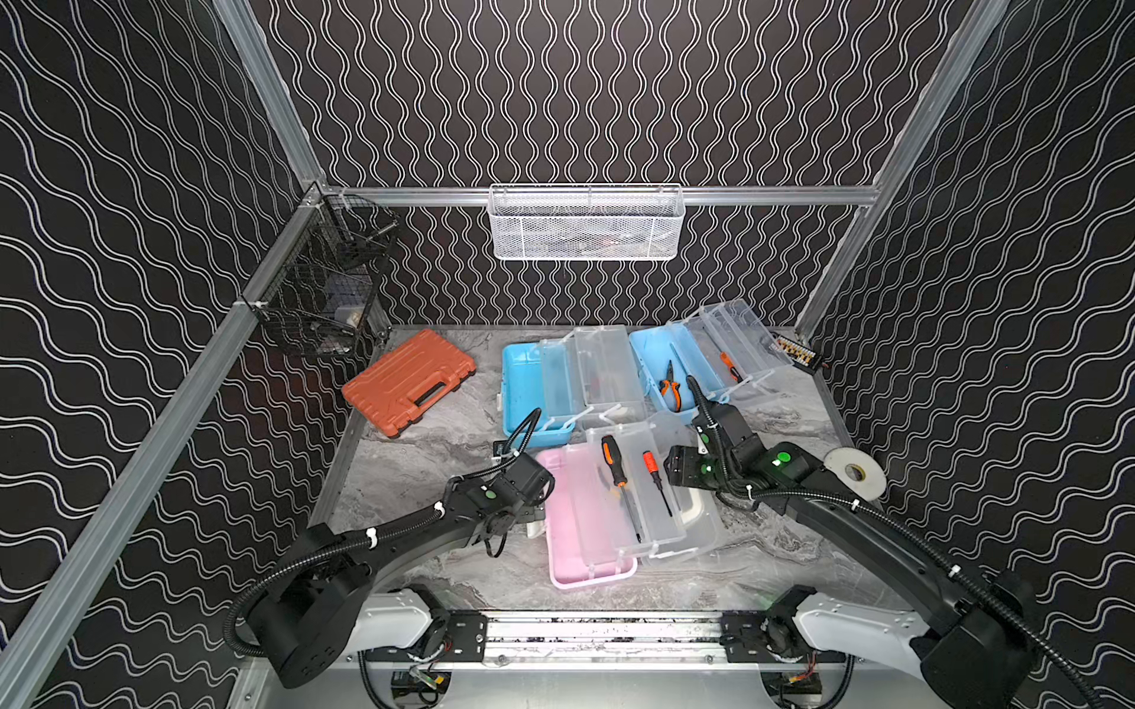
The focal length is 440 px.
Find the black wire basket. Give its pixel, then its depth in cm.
(326, 280), 96.8 cm
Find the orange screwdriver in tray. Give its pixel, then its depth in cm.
(723, 357), 103.5 cm
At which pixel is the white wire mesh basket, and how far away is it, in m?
(567, 217), 0.608 m
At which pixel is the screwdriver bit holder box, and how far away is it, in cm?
(803, 356), 113.6 cm
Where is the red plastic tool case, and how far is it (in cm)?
(395, 392), 102.8 cm
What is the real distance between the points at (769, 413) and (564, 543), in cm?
58.1
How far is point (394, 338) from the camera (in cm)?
121.5
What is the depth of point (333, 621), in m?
0.410
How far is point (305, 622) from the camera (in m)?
0.416
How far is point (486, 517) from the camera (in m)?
0.593
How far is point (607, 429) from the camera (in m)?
0.856
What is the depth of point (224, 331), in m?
0.676
